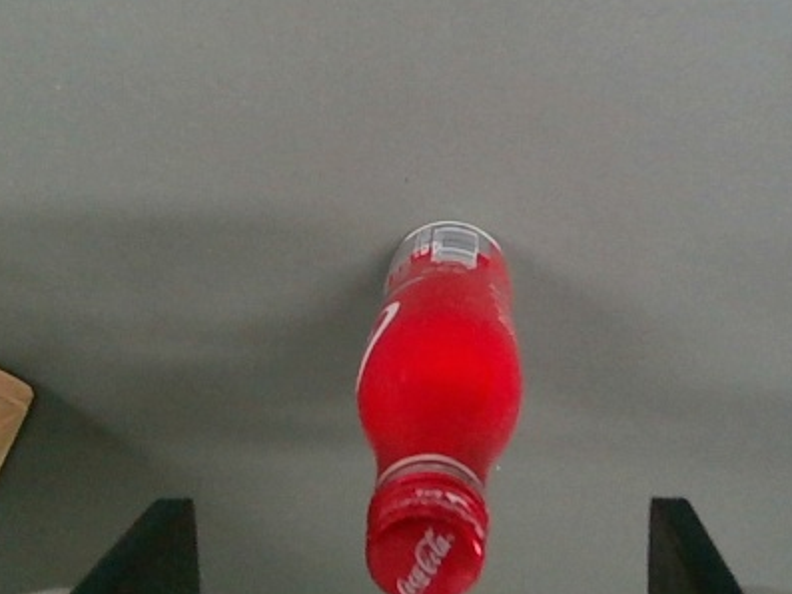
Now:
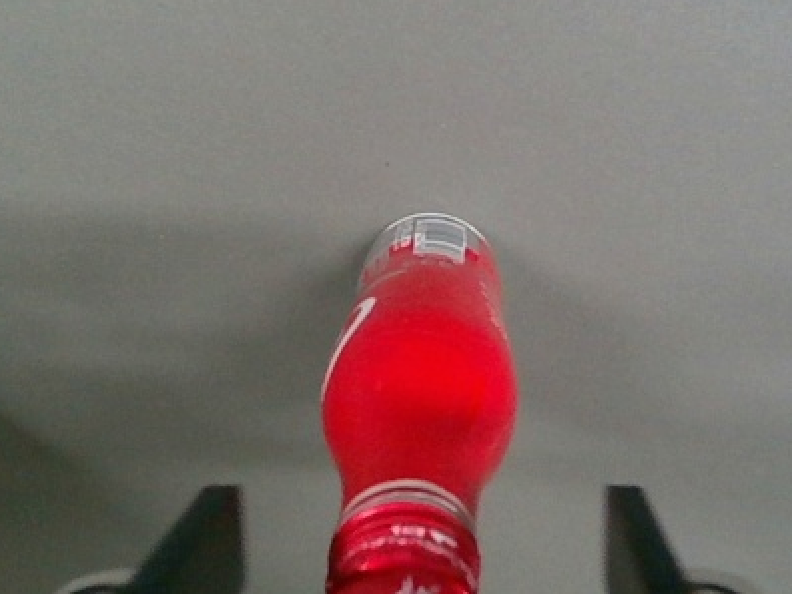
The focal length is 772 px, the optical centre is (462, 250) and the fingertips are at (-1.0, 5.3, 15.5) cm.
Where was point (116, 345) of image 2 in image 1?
[175, 345]
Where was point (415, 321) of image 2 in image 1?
[434, 322]
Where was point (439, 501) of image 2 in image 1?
[454, 470]
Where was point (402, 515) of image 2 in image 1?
[424, 482]
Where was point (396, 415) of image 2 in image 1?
[418, 402]
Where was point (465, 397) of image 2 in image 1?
[477, 385]
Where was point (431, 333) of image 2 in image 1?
[447, 332]
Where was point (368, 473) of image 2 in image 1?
[396, 449]
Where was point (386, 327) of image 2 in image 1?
[408, 328]
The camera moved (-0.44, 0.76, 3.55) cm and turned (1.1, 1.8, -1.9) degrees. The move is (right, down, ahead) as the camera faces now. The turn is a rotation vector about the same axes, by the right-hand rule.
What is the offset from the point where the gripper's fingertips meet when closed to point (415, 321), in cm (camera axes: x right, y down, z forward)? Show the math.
Match in image 1: (434, 322)
Lens distortion: small
Without the rotation = (434, 322) rotated by (-1.1, -1.8, 1.9) degrees = (407, 336)
Disparity in y = 336 - 321 = 15 px
Pixels from centre = 336 - 250 = 86 px
Depth = (focal length * move down - pixels from centre * move ahead) / disparity = (772 * 0.76 - 86 * 3.55) / 15 = (586.72 - 305.3) / 15 = 281.42 / 15 = 18.8 cm
Right of the camera = (x - centre x) * depth / focal length = (415 - 462) * 18.8 / 772 = -1.1 cm
Down from the camera = (y - centre y) * depth / focal length = (321 - 250) * 18.8 / 772 = 1.7 cm
Offset = (right, down, depth) - fingertips = (-1.1, 1.7, 18.8) - (-1.0, 5.3, 15.5) = (-0.1, -3.6, 3.3) cm
Would the fingertips close on that exact spot? no
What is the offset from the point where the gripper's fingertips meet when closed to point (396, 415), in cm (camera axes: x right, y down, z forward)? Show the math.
Match in image 1: (418, 402)
Lens distortion: small
Without the rotation = (418, 402) rotated by (-1.1, -1.8, 1.9) degrees = (388, 416)
Disparity in x = 388 - 396 = -8 px, too small to triangulate
Estimated depth ~ 16.5 cm
Right of the camera = (x - centre x) * depth / focal length = (396 - 462) * 16.5 / 772 = -1.4 cm
Down from the camera = (y - centre y) * depth / focal length = (415 - 250) * 16.5 / 772 = 3.5 cm
Offset = (right, down, depth) - fingertips = (-1.4, 3.5, 16.5) - (-1.0, 5.3, 15.5) = (-0.4, -1.8, 1.0) cm
Would the fingertips close on that exact spot? maybe
